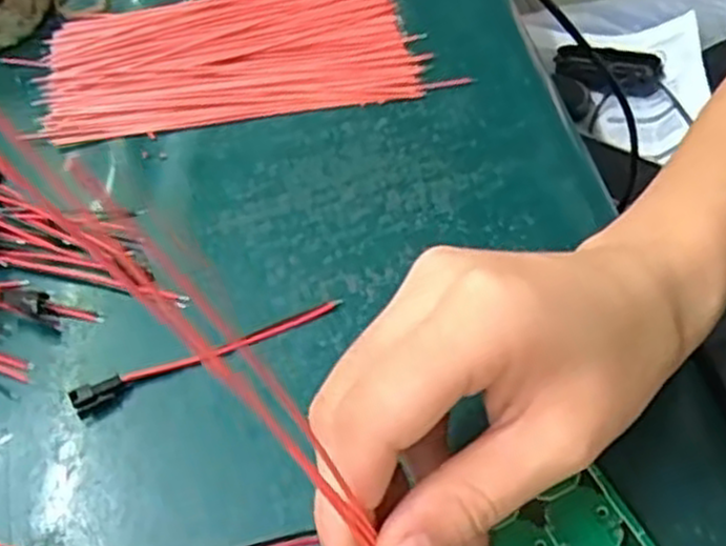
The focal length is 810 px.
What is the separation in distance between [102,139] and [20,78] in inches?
2.95

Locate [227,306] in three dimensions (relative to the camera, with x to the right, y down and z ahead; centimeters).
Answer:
(-5.3, 1.3, 32.1)

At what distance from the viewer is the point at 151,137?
0.39 m

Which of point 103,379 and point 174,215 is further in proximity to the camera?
point 174,215

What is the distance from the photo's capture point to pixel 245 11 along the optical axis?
0.43 metres

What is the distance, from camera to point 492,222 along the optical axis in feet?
1.10

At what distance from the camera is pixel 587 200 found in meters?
0.33

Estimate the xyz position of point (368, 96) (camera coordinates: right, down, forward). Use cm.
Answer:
(0.3, -8.5, 39.1)

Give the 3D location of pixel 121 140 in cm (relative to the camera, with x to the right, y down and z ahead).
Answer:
(-11.4, -6.3, 38.6)

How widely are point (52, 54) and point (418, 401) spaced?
0.33 meters

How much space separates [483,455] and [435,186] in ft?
0.55

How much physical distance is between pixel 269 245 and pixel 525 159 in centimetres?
11.8

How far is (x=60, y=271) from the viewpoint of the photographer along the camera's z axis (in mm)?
339

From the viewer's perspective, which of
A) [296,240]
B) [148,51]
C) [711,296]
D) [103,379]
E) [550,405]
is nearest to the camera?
[550,405]

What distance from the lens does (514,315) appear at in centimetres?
19.3

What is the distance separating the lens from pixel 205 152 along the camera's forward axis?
1.252 feet

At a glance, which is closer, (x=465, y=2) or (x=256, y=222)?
(x=256, y=222)

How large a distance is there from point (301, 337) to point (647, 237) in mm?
131

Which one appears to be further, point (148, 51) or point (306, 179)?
point (148, 51)

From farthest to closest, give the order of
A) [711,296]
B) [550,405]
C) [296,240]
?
[296,240]
[711,296]
[550,405]

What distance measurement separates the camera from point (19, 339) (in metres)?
0.32

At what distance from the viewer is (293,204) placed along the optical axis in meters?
0.35

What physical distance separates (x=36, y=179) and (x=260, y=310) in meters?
0.13
